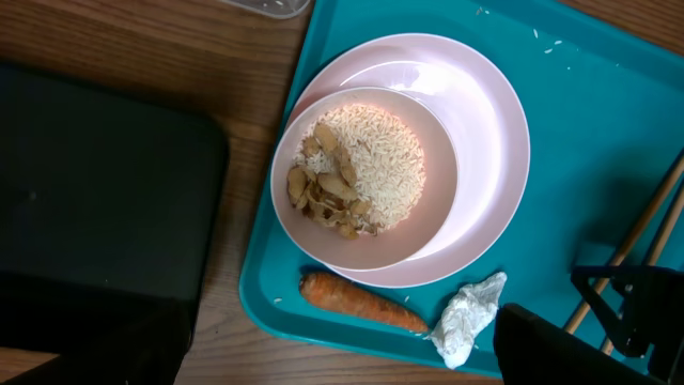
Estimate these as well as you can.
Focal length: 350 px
If the carrot were picked up and set down at the tissue, it would have traveled across the image to the right.
to line up with the gripper, the pink plate at pixel (421, 64) should go in the frame to the left.
The move from the carrot at pixel (328, 292) to the bowl at pixel (369, 252) in camera left/right, up/down and forward/back is 1.2 inches to the right, 1.3 inches up and 0.6 inches back.
The way the bowl at pixel (369, 252) must go, vertically in the frame, to land at the pink plate at pixel (421, 64) is up.
